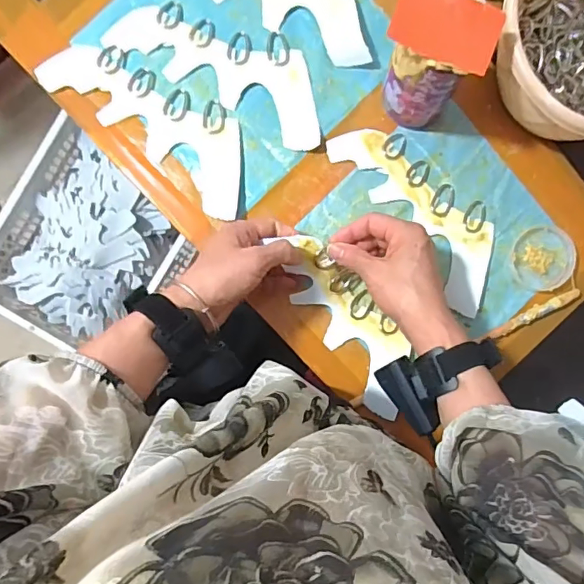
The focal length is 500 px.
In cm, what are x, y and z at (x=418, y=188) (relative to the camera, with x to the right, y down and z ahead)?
(12.9, -9.9, 50.8)

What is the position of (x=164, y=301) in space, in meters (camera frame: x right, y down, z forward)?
(-0.093, 0.011, 0.384)

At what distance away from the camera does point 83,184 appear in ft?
3.463

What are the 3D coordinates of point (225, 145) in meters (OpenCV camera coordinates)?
(-0.061, -0.136, 0.517)

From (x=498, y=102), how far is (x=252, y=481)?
17.49 inches

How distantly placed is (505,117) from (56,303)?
0.894m

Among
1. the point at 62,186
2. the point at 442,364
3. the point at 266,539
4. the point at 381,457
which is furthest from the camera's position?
the point at 62,186

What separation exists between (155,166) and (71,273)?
0.611 metres

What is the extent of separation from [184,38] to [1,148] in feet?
2.988

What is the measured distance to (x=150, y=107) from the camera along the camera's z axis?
520 millimetres

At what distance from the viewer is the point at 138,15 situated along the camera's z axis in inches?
20.66

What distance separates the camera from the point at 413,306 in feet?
1.277

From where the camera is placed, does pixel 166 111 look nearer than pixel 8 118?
Yes

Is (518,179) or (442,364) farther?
(518,179)

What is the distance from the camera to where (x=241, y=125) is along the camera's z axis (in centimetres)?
51.7

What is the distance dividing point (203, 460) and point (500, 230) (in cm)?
39.8

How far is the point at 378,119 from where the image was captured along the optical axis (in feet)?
1.690

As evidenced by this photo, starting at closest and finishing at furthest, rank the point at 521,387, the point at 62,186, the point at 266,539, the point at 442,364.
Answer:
the point at 266,539 → the point at 442,364 → the point at 521,387 → the point at 62,186

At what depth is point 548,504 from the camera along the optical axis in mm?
293

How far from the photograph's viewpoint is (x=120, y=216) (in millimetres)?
1037

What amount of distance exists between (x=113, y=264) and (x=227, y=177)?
2.045 ft

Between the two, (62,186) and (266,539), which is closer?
(266,539)

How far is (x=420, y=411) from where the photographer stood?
40.0cm
